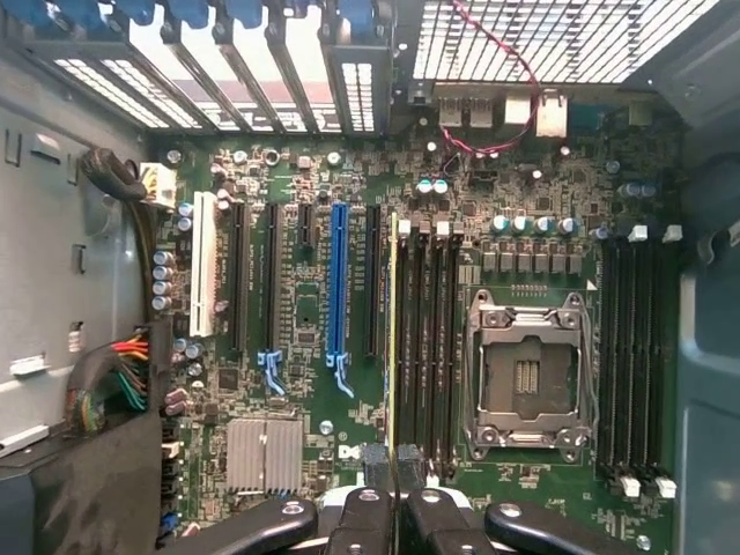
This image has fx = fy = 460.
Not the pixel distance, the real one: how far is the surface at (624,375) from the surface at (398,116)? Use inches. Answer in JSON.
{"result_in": 8.3}
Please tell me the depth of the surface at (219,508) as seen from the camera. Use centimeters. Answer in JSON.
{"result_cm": 28.4}
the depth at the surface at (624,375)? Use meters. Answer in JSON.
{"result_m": 0.275}
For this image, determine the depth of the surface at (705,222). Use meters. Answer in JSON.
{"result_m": 0.259}
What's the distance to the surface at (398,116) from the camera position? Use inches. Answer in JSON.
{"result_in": 11.1}
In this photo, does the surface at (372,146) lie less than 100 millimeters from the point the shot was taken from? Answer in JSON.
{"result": false}
